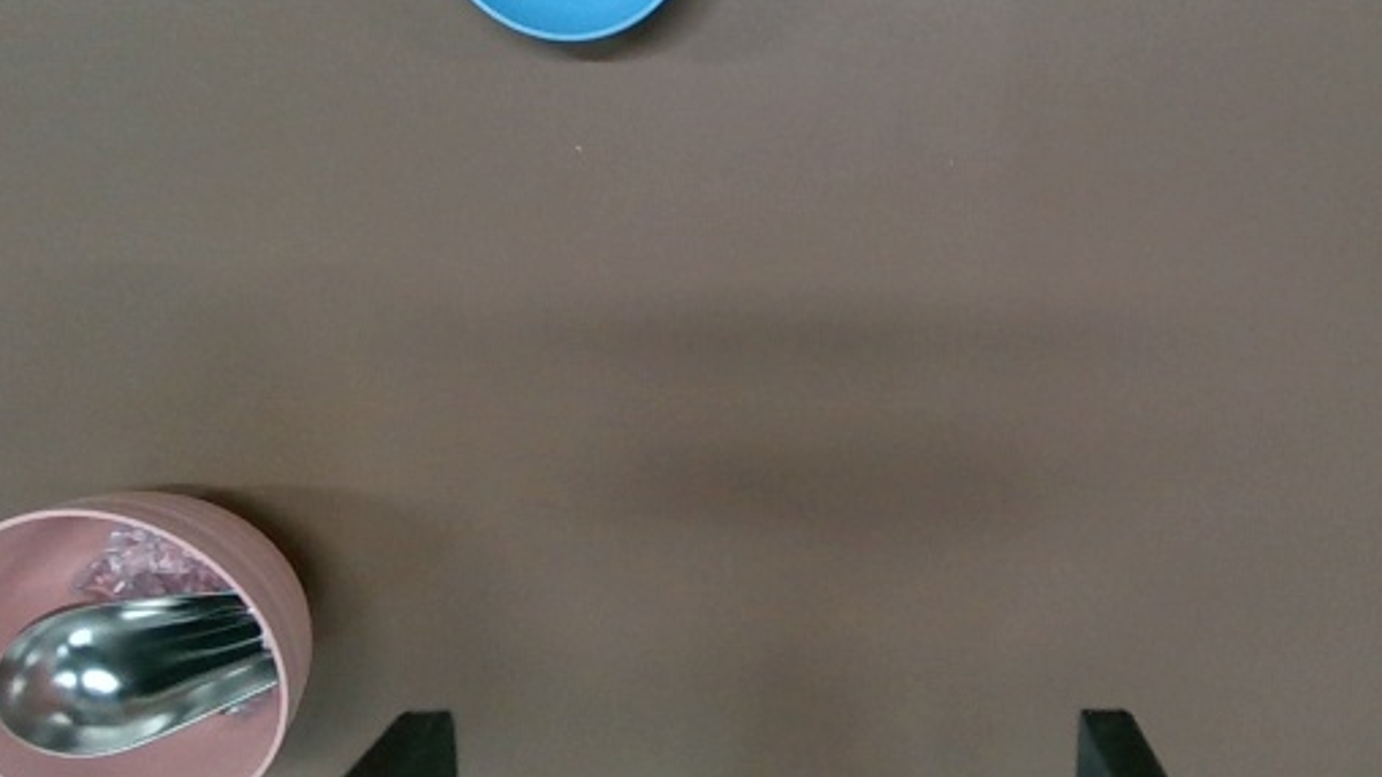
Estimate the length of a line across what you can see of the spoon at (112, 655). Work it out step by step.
Physical size ≈ 8.6 cm
Endpoints: (105, 603), (125, 748)
Size in the image = √((125 − 105)² + (748 − 603)²) = 146 px
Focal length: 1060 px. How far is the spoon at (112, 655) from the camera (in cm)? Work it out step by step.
Distance from the camera = focal length × physical size ÷ size in the image = 1060 × 8.6 ÷ 146 = 62.4 cm
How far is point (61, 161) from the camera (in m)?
0.586
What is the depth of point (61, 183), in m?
0.589
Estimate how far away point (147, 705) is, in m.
0.607
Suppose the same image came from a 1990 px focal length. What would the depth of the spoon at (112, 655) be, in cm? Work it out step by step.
Distance from the camera = focal length × physical size ÷ size in the image = 1990 × 8.6 ÷ 146 = 117.2 cm
